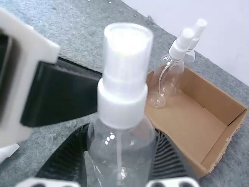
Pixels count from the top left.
I need the actual distance from the point at (201,16) to the bottle at (120,133), not the on-screen one.

about 43.2 cm

I need the actual distance from the point at (135,164) to the point at (202,101), not the on-screen one.

about 29.2 cm

I need the actual distance from the point at (198,50) to the point at (214,142), not the on-screen one.

about 26.4 cm

I need the actual distance from the point at (234,36) to the point at (227,113), not the on-screen one.

about 18.9 cm

For this photo, is the bottle at (120,133) or the point at (198,50) closer to the camera?

the bottle at (120,133)

Is distance camera to the point at (227,113) smaller than 20 cm?

no

